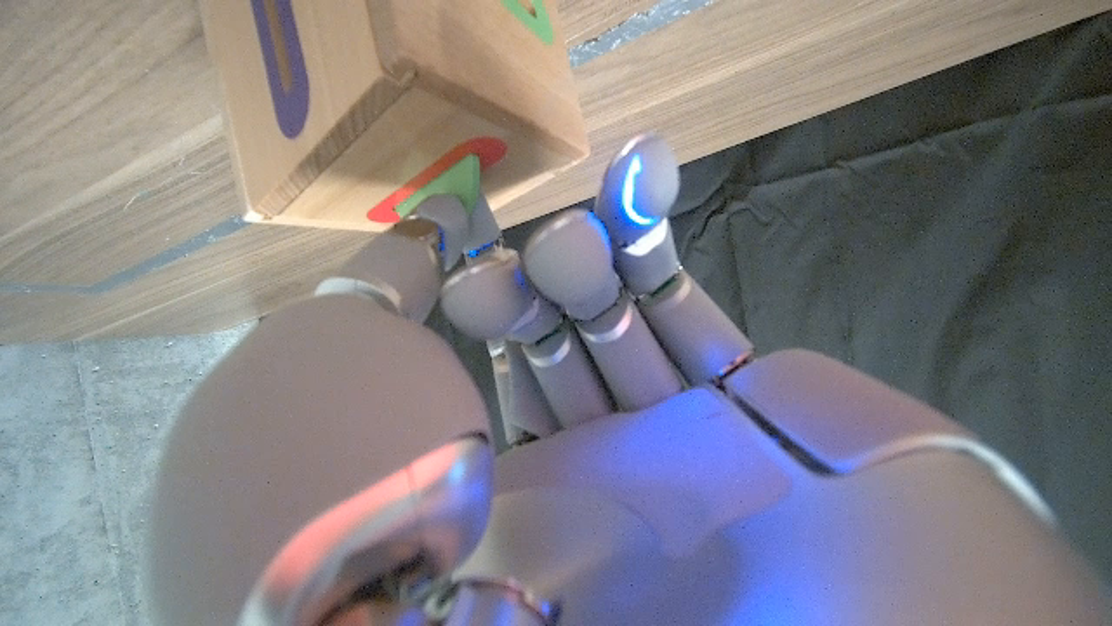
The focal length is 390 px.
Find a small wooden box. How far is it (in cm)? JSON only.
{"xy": [395, 94], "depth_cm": 9.4}
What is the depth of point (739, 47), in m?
0.271
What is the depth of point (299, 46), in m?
0.102
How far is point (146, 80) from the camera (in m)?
0.176
